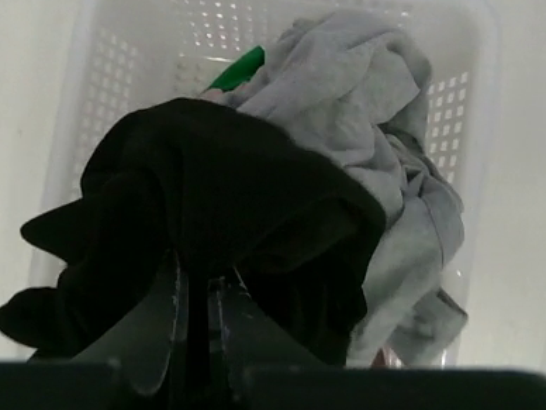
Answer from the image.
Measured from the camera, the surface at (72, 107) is 35 centimetres away.
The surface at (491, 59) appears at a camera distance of 34 centimetres.
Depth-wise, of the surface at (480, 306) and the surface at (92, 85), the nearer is the surface at (92, 85).
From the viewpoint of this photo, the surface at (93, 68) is 36 centimetres away.
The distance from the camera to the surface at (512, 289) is 44 centimetres.
